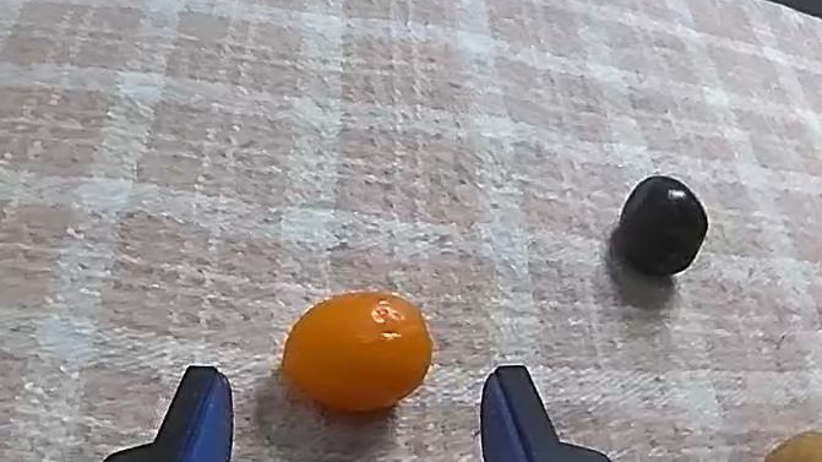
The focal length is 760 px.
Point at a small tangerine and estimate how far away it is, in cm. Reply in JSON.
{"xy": [359, 354], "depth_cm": 14.0}
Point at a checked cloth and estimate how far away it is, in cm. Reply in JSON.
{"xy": [129, 66], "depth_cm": 19.8}
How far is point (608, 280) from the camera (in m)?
0.186
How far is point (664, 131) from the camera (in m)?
0.233
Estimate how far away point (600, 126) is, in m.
0.227
